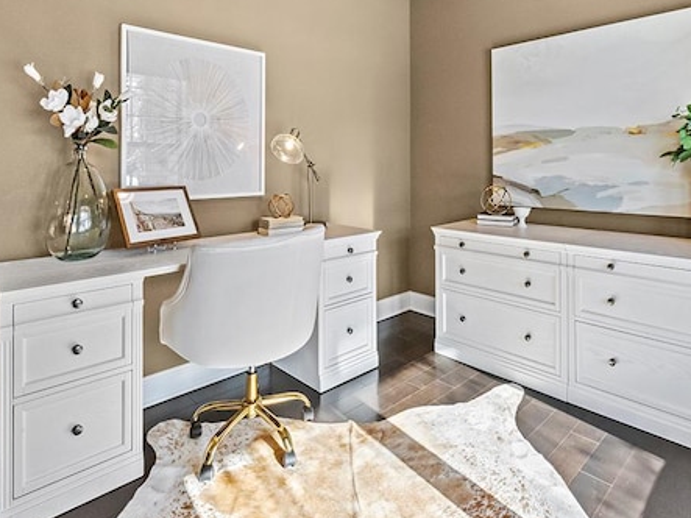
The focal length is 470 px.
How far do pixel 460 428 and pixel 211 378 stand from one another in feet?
4.94

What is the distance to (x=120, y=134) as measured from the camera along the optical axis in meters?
2.51

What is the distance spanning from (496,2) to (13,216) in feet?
10.6

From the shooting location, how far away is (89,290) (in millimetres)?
1932

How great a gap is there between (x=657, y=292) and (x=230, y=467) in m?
2.07

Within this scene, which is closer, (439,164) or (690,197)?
(690,197)

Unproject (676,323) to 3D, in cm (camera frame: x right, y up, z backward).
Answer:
(154, -30, -208)

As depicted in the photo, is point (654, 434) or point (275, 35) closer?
point (654, 434)

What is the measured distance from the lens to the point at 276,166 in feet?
10.4

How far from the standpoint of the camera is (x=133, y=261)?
86.7 inches

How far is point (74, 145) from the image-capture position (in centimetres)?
235

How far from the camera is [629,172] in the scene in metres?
2.66

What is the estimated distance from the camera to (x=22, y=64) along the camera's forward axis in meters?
2.21

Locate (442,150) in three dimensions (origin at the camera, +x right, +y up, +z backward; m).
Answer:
(0.80, 0.90, -3.79)

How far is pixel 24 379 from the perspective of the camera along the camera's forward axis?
6.03 feet

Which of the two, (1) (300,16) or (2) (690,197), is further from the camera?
(1) (300,16)

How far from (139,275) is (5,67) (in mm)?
1116

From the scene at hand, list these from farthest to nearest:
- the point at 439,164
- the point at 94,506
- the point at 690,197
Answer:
1. the point at 439,164
2. the point at 690,197
3. the point at 94,506

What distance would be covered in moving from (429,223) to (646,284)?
1.99 metres

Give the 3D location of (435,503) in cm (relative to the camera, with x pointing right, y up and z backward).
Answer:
(35, -91, -181)

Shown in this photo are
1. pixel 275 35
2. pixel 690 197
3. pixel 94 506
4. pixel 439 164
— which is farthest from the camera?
pixel 439 164

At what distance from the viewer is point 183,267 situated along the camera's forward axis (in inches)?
89.5

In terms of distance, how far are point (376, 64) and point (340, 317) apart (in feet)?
6.89
